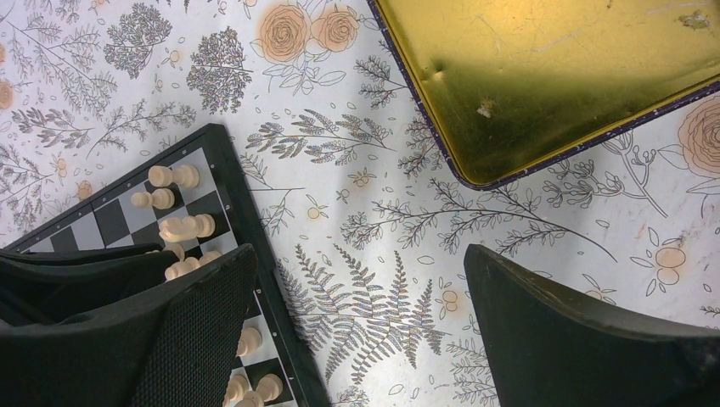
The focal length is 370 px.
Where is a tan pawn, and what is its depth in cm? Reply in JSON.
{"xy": [250, 338], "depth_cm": 25.4}
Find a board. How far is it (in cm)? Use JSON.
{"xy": [104, 222], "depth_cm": 30.4}
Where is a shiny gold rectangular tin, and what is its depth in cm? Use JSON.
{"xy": [536, 72], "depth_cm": 20.1}
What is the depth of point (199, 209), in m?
0.269
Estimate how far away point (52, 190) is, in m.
0.347
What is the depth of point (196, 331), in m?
0.096
